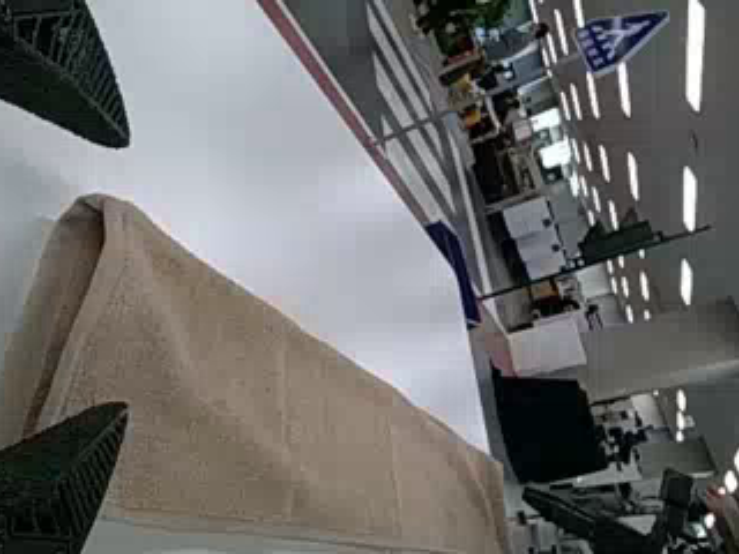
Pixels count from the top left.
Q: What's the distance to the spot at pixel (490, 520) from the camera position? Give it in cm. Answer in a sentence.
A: Its depth is about 76.4cm.
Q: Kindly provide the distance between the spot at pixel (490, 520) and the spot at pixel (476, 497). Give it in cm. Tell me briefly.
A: Somewhere around 6.4cm.
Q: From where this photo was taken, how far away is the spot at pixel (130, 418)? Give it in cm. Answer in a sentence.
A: It's about 25.3cm away.
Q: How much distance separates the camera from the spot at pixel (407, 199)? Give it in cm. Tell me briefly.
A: Estimated at 440.3cm.
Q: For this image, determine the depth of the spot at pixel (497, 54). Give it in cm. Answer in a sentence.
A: I'd say 684.6cm.
